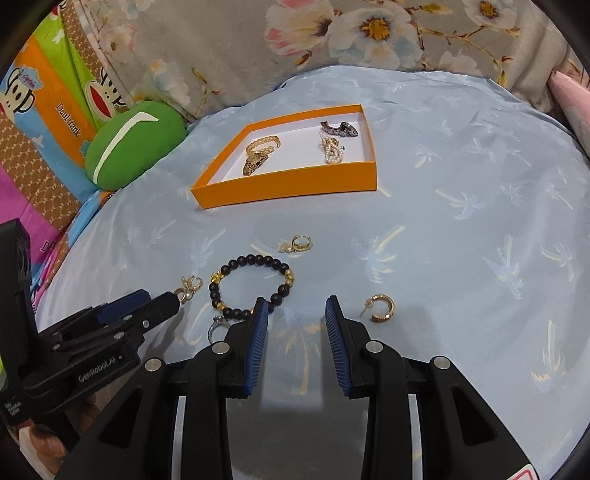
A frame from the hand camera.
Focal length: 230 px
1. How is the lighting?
The scene is bright and evenly lit, with soft shadows on the cloth.
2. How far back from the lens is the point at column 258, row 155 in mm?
293
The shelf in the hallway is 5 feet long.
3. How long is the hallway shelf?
The hallway shelf is 5 feet long.
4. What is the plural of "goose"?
The plural of "goose" is "geese".
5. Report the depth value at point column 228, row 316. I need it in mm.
152
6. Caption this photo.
Gripper over jewelry on blue fabric
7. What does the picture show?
A black robotic gripper is held over a light blue patterned cloth with small pieces of jewelry on it and an open orange-edged box holding a few more.
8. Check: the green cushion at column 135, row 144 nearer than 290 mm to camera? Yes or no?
no
